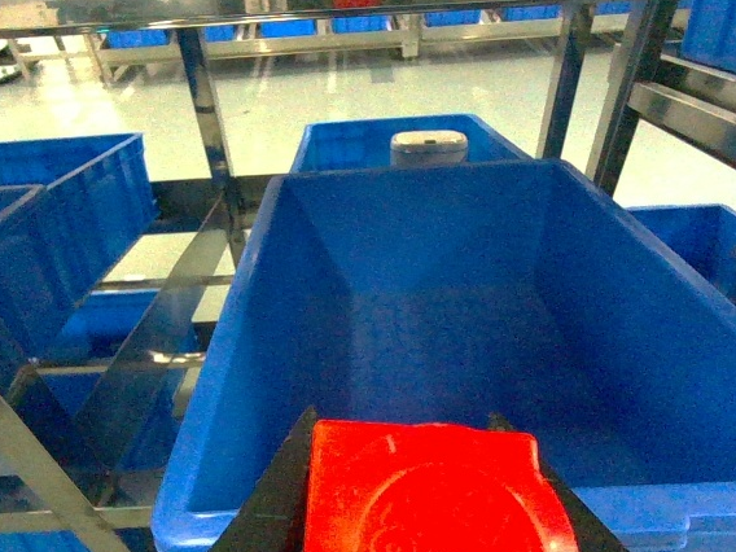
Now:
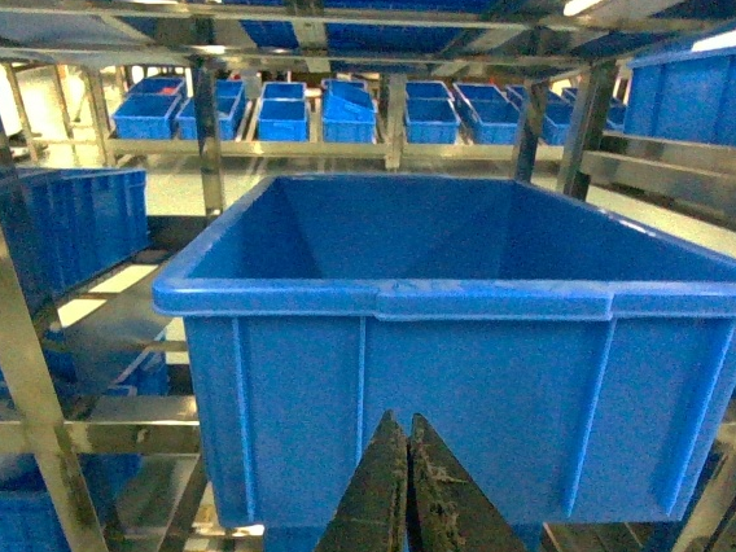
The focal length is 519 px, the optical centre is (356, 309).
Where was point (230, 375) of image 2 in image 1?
out of view
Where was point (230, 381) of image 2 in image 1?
out of view
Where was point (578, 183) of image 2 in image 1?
[627, 120]
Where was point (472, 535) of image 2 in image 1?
on the gripper
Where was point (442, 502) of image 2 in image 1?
on the gripper
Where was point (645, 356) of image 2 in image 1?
out of view
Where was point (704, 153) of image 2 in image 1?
out of view
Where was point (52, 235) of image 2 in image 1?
[52, 254]
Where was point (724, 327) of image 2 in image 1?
out of view
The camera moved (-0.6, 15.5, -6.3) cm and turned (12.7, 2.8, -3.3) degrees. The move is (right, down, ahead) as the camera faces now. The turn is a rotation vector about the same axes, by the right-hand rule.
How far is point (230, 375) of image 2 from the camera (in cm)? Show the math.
Same point in image 1: out of view, so can't triangulate
Depth by eye ~ 28.2 cm
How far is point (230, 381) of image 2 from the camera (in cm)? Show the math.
Same point in image 1: out of view, so can't triangulate
Depth by eye ~ 28.3 cm
